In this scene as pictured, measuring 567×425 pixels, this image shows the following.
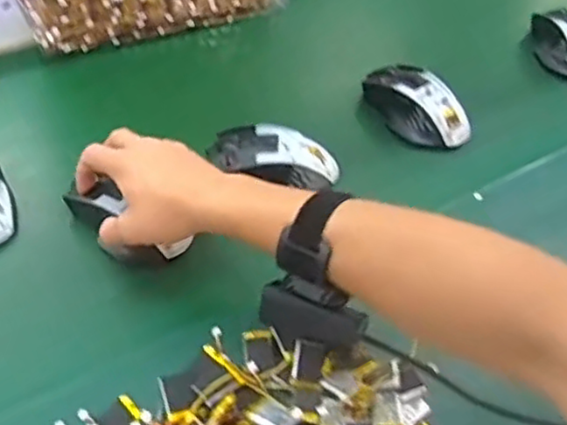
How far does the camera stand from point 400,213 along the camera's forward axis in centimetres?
41.3

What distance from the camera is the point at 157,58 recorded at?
768 mm

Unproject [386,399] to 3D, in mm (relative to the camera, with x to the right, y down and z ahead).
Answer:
(67, 126, 484)

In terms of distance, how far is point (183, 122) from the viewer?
31.16 inches

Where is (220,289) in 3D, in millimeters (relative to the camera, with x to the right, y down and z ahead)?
(-55, 65, 581)

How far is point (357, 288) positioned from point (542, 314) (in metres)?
0.110

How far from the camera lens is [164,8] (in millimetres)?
740

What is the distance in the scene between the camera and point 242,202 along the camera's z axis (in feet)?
1.536

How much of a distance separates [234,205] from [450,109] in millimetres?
312

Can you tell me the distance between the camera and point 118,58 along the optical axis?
0.752 meters

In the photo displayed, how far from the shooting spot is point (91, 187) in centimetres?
56.1

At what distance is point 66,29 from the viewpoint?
700mm

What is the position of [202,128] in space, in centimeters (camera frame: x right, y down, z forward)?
(-9.7, -10.0, 80.0)

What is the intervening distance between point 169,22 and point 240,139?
215mm

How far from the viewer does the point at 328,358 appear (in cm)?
50.5

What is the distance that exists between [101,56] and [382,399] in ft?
1.575
